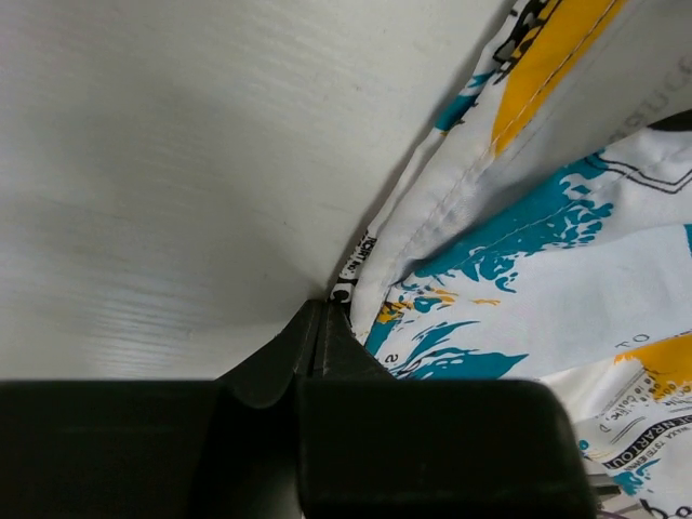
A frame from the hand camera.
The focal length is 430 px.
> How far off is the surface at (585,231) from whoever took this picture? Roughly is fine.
around 13 cm
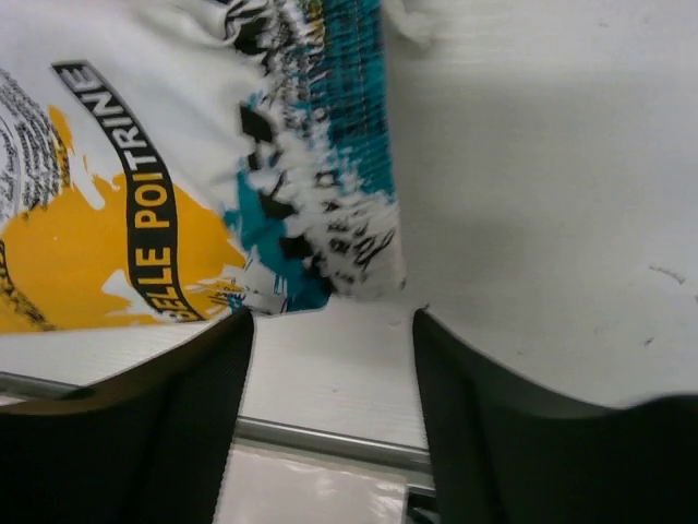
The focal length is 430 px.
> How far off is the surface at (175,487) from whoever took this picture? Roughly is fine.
around 8 cm
